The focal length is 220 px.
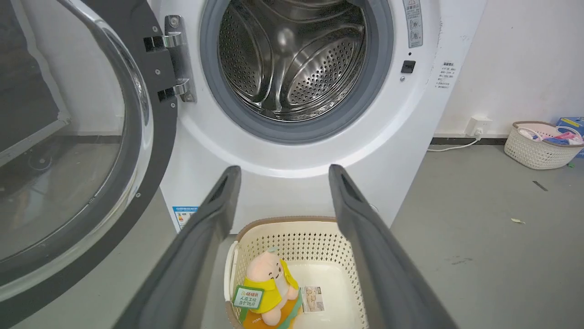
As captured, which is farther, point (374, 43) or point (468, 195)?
point (468, 195)

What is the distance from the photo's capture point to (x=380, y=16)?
35.5 cm

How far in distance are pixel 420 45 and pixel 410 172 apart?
10.90 inches

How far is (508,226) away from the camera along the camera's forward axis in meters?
0.71

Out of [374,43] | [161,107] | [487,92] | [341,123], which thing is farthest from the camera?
[487,92]

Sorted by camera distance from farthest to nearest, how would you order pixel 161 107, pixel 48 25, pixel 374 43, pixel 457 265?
pixel 457 265 > pixel 374 43 > pixel 161 107 > pixel 48 25

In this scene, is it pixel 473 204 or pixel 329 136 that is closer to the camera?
pixel 329 136

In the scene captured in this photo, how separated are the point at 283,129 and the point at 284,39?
14.97 inches

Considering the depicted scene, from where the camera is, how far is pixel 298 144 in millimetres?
488

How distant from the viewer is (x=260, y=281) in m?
0.41

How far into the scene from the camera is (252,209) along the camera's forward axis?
0.56m

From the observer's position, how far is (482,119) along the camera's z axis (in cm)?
104.8

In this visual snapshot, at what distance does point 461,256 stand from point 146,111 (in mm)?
824

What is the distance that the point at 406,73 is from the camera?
1.353 ft

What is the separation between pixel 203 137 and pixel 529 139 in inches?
55.44

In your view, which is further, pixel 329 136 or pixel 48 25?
pixel 329 136

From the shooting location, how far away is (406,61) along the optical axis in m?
0.40

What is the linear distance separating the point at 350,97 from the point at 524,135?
1125 mm

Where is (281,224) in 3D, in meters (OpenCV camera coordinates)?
(-0.017, 0.151, 0.522)

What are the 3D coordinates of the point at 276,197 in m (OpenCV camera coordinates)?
(-0.031, 0.092, 0.545)

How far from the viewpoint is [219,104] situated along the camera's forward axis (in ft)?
1.40

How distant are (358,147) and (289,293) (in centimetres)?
33.6

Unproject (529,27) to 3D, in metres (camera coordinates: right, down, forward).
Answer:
(0.979, -0.541, 0.824)
